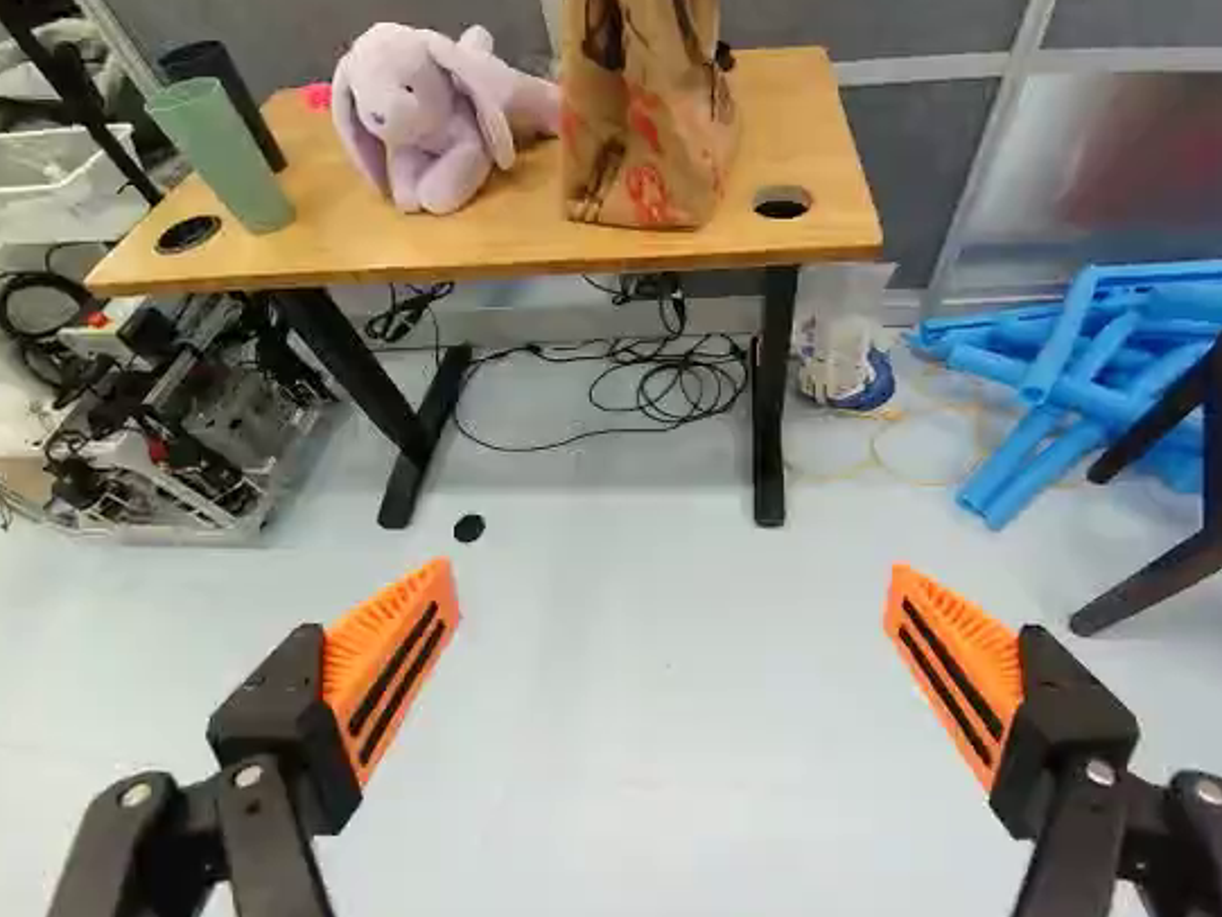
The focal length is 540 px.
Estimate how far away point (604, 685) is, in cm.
103.9
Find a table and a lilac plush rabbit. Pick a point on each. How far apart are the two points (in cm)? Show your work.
Table: at (805, 111), depth ≈ 82.1 cm
Lilac plush rabbit: at (428, 116), depth ≈ 65.2 cm
Gap in the image plane ≈ 51.0 cm
Depth gap = 82.1 - 65.2 = 16.9 cm
Distance = √(gap in the image plane² + depth gap²) = √(51.0² + 16.9²) = 53.7 cm
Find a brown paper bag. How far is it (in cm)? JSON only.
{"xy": [647, 64], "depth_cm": 51.1}
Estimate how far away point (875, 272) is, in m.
1.147
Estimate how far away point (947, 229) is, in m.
1.301
